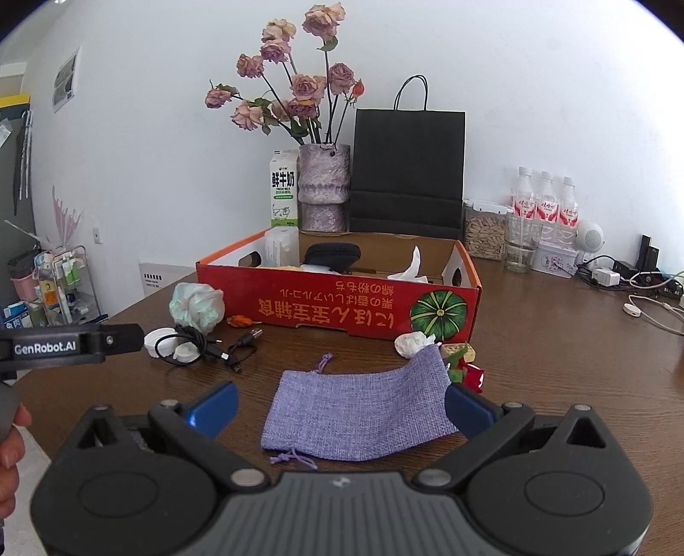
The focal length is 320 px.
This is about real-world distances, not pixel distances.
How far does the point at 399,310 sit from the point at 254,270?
164 mm

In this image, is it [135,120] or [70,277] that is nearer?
[135,120]

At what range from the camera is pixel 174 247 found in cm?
110.0

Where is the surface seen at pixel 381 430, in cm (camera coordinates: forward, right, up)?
(21.7, 2.8, -8.7)

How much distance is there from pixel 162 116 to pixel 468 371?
126.9cm

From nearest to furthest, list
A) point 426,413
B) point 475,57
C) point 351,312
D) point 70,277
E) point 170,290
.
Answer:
point 426,413 → point 351,312 → point 170,290 → point 475,57 → point 70,277

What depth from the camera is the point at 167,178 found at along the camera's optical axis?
0.983 m

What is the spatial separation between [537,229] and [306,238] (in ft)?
1.568

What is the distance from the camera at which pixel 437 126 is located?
0.589 m

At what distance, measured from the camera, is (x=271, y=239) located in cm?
46.2

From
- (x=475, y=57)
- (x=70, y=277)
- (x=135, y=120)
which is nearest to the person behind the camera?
(x=475, y=57)

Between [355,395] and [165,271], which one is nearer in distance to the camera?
[355,395]

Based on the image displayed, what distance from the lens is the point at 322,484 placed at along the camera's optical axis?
5.4cm

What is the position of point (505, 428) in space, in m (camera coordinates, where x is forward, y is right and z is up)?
(0.073, 0.043, -0.032)

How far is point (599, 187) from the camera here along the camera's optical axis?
58.0cm

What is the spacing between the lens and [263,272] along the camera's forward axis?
341 millimetres

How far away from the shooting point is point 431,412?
194 millimetres

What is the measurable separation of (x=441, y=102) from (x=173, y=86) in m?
0.928

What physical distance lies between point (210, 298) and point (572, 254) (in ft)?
2.304

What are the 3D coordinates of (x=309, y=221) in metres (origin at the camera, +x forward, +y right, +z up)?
(0.778, -0.085, 0.219)

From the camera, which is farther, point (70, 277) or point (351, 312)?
point (70, 277)

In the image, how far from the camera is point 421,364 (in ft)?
0.803

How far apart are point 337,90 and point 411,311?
53.5cm
